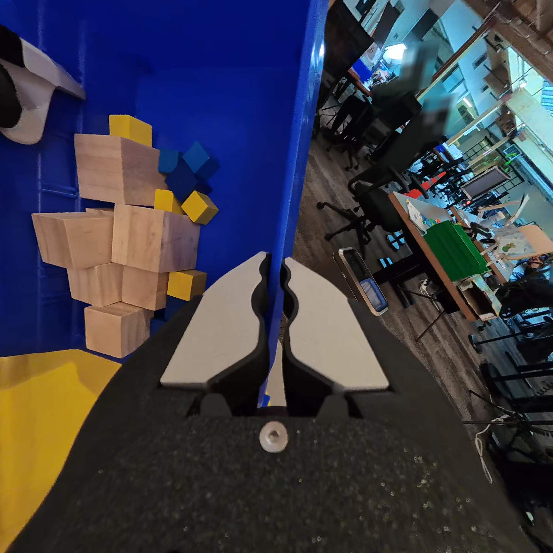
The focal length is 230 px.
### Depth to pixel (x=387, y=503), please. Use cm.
approximately 4.1 cm

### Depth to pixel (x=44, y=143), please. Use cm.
approximately 17.7 cm

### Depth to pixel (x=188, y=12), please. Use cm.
approximately 16.7 cm

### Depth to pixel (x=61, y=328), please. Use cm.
approximately 21.5 cm

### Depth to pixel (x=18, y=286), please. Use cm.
approximately 18.3 cm

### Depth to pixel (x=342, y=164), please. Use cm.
approximately 322.8 cm

